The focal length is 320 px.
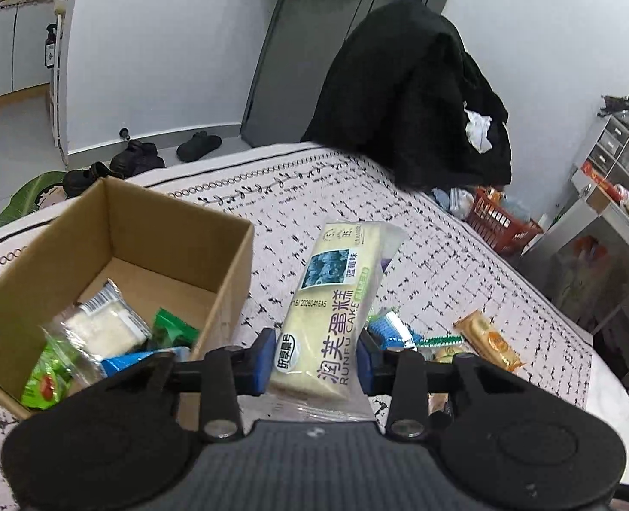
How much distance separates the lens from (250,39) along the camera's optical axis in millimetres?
1192

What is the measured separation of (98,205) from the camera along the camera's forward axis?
9.03 inches

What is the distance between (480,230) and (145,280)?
0.562 meters

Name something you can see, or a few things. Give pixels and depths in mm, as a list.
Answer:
- red basket (500, 226): 519 mm
- grey door (313, 36): 1090 mm
- cardboard box (231, 272): 197 mm
- Runfu cake pack (337, 311): 142 mm
- bed (446, 247): 468 mm

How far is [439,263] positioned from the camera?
0.429m

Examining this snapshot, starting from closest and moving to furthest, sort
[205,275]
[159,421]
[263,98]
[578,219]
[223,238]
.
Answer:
1. [159,421]
2. [223,238]
3. [205,275]
4. [578,219]
5. [263,98]

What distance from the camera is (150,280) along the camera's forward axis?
0.272 m

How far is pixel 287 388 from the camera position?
12.8 centimetres

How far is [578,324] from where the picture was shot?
63.4cm

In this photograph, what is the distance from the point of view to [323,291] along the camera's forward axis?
15.1 centimetres

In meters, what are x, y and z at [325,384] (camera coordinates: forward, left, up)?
(0.125, -0.005, -0.053)

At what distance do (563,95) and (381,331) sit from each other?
880mm

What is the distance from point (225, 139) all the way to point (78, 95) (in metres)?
0.794

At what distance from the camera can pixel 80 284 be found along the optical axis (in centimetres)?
22.8

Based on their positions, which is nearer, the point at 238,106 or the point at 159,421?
the point at 159,421

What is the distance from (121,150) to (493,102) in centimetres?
131.5

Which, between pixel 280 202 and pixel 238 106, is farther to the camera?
pixel 238 106

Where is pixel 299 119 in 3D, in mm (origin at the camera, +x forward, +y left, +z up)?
(1281, 62, 582)
